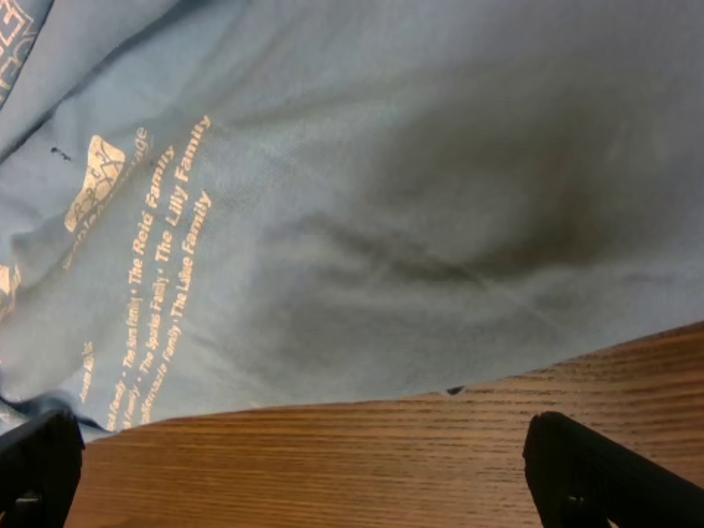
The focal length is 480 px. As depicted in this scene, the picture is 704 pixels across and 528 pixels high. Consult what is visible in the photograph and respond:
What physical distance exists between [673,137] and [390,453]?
145 mm

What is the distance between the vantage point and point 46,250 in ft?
0.633

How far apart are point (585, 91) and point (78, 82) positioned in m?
0.179

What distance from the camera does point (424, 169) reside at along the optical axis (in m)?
0.156

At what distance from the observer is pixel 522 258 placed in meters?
0.156

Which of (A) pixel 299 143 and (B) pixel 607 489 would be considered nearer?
(B) pixel 607 489

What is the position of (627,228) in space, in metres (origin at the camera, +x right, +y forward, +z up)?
(0.080, 0.147, 0.011)

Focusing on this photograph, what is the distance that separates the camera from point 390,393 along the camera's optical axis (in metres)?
0.163

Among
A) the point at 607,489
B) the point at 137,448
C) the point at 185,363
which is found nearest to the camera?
the point at 607,489

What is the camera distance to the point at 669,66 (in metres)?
0.133

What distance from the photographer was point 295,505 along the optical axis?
0.221 m

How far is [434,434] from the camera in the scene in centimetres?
18.8

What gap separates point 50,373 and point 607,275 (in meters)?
0.227

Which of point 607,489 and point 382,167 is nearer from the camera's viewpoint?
point 607,489

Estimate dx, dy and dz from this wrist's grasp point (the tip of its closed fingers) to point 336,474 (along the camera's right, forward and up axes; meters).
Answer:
(0.003, 0.114, -0.058)

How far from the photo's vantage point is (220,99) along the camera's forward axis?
0.549 ft

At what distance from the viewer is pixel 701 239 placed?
0.143 m

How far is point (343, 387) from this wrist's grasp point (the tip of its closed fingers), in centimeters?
7.3

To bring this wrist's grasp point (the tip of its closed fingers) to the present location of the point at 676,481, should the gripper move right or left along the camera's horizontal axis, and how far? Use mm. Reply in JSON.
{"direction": "right", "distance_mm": 54}

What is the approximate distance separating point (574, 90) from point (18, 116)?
19.9 centimetres

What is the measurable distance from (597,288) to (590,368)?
3.0 centimetres

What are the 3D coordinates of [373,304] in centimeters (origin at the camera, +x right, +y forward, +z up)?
(0.6, 15.7, -1.3)

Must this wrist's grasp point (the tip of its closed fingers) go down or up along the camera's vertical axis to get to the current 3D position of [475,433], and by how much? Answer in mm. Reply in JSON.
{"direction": "down", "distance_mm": 29}

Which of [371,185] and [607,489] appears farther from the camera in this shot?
[371,185]

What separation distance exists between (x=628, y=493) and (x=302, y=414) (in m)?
0.148

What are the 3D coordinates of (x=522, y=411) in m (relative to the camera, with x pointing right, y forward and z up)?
(0.060, 0.175, -0.052)

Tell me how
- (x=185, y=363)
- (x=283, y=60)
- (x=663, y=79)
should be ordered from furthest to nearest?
(x=185, y=363)
(x=283, y=60)
(x=663, y=79)
